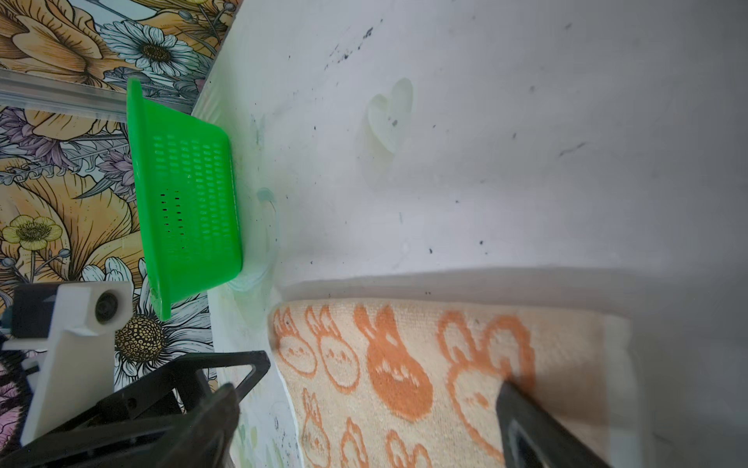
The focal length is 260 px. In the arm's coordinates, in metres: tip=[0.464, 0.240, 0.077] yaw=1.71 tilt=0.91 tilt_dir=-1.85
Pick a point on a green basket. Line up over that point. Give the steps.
Green basket: pixel (180, 148)
Going straight down, the gripper lands at: (441, 350)
Gap right in the image ≈ -0.309 m
Gap up in the image ≈ 0.127 m
Image right, in the arm's axes = (cos(yaw), sin(yaw)) = (cos(1.71), sin(1.71)) = (-0.139, 0.990)
Image up, in the arm's axes = (-sin(yaw), cos(yaw)) = (-0.990, -0.139)
Move = gap right · image right + gap up · image up = -0.309 · (-0.139, 0.990) + 0.127 · (-0.990, -0.139) = (-0.083, -0.324) m
Target = tip + move = (0.464, 0.240) + (-0.083, -0.324) = (0.381, -0.084) m
Distance to move = √((-0.083)² + (-0.324)²) = 0.334 m
Lined up before moving (within 0.02 m)? 0.334 ≥ 0.02, so no
